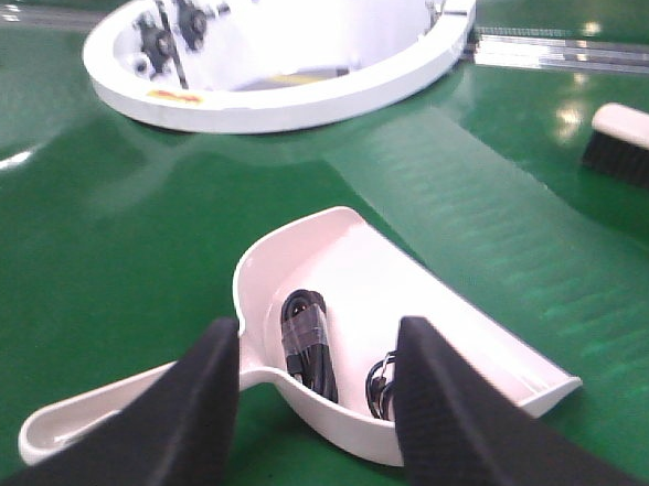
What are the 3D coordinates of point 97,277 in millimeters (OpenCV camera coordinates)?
(-198, 30, 480)

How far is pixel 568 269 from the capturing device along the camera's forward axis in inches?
17.07

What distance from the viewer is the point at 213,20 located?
1037mm

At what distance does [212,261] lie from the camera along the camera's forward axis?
480mm

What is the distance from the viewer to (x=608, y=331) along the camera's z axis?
38.8 centimetres

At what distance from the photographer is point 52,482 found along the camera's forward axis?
0.204ft

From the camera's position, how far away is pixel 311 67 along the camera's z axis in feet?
3.758

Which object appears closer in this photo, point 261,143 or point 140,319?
point 140,319

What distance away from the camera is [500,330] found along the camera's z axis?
39.4 centimetres

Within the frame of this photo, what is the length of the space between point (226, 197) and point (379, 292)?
20.3 centimetres

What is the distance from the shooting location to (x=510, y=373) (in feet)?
1.208

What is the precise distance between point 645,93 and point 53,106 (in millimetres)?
747

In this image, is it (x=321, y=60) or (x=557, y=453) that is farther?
(x=321, y=60)

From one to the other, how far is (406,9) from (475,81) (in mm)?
379

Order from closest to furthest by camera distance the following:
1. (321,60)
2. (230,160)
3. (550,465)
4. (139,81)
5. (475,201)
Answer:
(550,465), (475,201), (230,160), (139,81), (321,60)

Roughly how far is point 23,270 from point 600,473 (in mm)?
525

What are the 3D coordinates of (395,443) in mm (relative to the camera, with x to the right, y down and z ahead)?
(38, 107, 297)

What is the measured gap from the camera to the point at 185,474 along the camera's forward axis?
0.073m

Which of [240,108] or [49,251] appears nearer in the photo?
[49,251]

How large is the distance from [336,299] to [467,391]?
344mm

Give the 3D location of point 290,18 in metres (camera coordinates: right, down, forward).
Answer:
(-0.070, -0.465, 1.106)

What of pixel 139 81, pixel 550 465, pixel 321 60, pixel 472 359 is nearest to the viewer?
pixel 550 465

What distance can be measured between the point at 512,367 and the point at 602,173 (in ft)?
0.826
